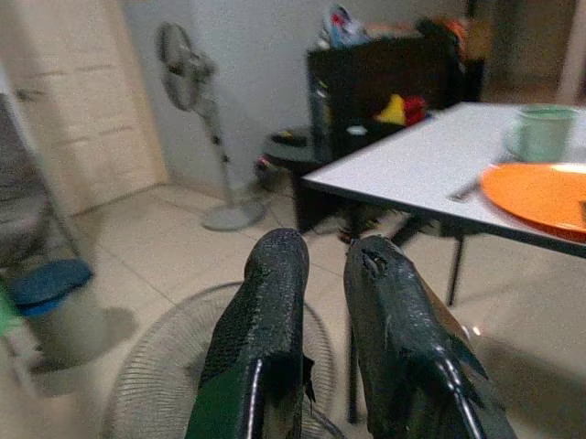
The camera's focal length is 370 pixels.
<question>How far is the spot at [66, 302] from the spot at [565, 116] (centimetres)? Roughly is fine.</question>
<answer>125</answer>
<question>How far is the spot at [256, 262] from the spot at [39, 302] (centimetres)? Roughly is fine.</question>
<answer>120</answer>
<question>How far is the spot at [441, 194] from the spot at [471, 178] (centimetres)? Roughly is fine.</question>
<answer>7</answer>
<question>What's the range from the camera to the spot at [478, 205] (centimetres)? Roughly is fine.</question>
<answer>50</answer>
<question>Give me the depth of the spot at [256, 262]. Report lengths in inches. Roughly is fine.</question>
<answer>3</answer>
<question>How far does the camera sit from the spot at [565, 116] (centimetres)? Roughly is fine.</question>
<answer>57</answer>
